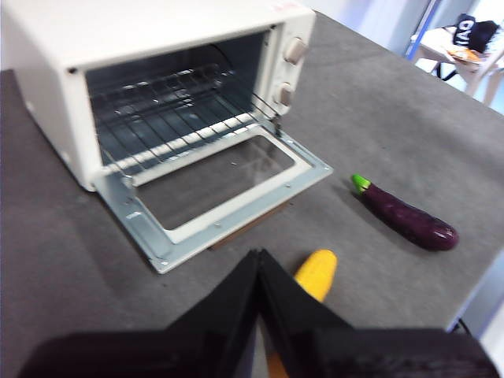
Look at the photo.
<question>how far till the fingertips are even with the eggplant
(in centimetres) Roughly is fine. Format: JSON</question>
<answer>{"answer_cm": 34}</answer>
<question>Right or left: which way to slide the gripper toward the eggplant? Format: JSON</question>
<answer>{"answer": "right"}</answer>
